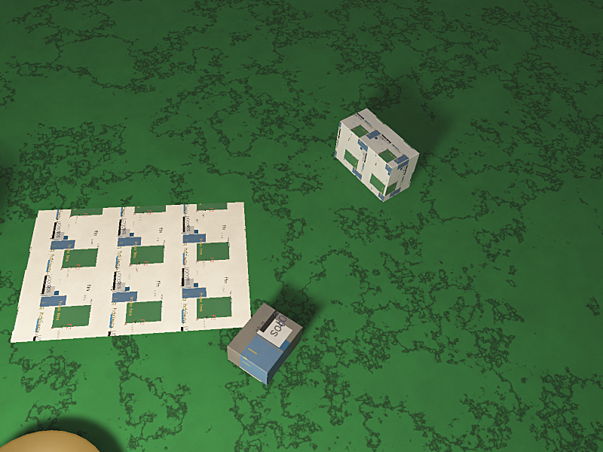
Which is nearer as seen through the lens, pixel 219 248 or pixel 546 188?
pixel 219 248

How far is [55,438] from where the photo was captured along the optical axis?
64.5 cm

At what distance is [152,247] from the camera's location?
82.9 centimetres

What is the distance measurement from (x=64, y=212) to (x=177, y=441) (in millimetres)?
383

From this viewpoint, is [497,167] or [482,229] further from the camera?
[497,167]

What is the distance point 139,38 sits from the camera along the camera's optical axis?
111.9cm

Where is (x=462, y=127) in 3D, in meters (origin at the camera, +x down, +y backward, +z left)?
(-0.170, -1.023, -0.279)

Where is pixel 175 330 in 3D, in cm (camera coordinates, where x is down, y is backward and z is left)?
(13.3, -75.3, 16.1)

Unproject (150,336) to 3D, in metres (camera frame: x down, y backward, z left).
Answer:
(0.140, -0.746, 0.191)

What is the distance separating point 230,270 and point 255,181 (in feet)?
0.551

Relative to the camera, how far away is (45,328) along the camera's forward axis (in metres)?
0.744

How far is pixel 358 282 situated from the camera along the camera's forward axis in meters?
0.815

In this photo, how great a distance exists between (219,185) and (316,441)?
0.410m

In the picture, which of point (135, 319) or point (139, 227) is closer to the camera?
point (135, 319)

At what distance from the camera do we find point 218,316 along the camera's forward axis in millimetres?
769

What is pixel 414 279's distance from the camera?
32.46 inches

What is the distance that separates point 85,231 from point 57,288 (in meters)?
0.096

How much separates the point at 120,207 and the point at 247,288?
0.235 m

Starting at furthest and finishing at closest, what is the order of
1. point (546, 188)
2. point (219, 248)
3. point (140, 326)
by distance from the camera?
point (546, 188), point (219, 248), point (140, 326)

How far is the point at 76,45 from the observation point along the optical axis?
3.590 feet

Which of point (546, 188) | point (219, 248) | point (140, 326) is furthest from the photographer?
point (546, 188)

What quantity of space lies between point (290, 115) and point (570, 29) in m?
0.657

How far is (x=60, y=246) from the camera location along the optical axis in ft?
2.690
